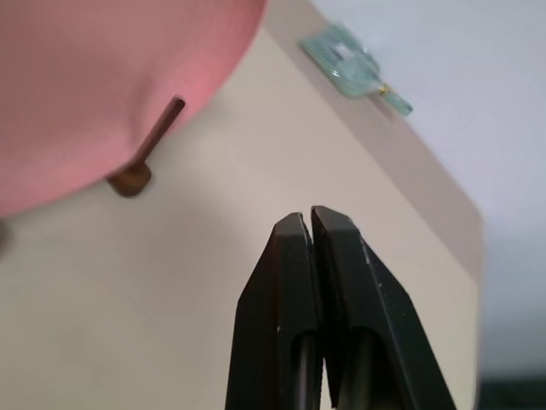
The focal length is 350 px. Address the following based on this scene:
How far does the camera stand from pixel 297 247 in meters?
0.075

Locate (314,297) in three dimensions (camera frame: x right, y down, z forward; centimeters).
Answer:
(0.8, 1.7, 6.6)

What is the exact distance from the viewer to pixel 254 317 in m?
0.064

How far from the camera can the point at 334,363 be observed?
6.6cm

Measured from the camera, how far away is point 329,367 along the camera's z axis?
6.8 cm

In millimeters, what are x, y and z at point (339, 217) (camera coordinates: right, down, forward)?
(16, 3, 87)

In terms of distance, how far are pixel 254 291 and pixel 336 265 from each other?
0.055 ft

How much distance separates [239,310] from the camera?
0.066 m

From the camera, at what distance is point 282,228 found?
0.270 feet

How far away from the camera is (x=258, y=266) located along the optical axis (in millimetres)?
75

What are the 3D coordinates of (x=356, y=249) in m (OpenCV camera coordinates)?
(0.017, 0.009, 0.072)

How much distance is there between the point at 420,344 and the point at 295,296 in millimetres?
23

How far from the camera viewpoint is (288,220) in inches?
3.45

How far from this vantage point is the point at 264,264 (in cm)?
7.6
